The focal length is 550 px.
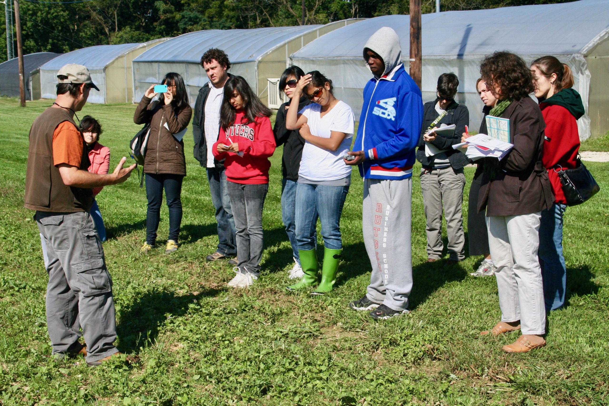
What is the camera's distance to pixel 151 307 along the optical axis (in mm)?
4828

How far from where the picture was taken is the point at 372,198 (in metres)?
4.43

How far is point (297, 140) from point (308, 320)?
176cm

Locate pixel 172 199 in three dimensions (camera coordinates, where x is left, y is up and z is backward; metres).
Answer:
(1.54, 0.04, -6.47)

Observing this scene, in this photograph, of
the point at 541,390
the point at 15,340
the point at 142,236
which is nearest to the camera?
the point at 541,390

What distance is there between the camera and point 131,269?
5852 millimetres

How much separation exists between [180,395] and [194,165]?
9034 mm

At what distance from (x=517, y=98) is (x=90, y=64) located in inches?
1380

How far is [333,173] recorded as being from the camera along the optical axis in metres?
4.83

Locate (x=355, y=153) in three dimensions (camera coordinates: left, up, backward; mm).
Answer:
(-395, 381, -4266)

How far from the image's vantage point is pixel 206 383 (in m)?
3.63

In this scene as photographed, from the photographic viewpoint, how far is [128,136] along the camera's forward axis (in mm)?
16969

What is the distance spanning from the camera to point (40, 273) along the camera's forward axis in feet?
18.8

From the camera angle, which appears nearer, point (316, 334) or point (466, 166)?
point (316, 334)

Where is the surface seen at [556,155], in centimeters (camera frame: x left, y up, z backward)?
(-186, 35, -409)

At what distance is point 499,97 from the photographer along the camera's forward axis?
3850 millimetres

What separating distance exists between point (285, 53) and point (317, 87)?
68.8ft

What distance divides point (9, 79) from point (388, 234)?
40241 mm

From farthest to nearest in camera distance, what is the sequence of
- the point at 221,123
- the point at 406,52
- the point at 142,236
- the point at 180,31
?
the point at 180,31 > the point at 406,52 > the point at 142,236 > the point at 221,123

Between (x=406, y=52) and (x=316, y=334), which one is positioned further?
(x=406, y=52)

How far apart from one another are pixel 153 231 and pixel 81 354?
266cm

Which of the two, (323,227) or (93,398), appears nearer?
(93,398)

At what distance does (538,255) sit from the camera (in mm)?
4430
